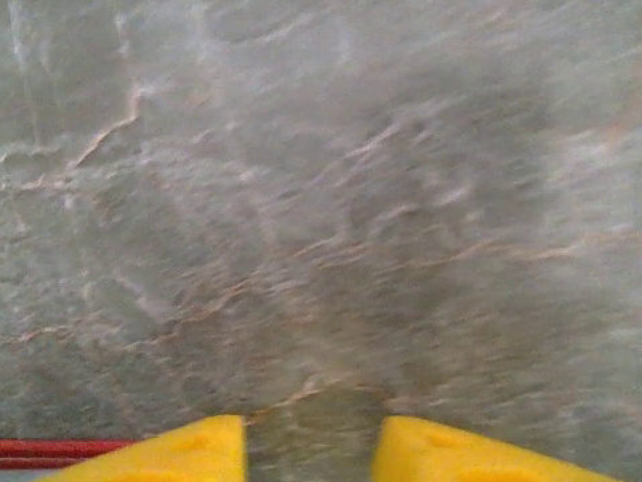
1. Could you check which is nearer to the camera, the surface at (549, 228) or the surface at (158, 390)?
The surface at (549, 228).
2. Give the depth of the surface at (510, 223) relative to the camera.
Approx. 3.2 inches.
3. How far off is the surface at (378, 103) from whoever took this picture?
Approx. 3.2 inches.
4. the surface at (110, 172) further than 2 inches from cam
Yes.
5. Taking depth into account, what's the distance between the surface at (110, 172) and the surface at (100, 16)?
Approx. 1.1 inches.
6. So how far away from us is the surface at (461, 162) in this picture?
Approx. 3.2 inches.
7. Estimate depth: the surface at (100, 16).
Approx. 3.5 inches.
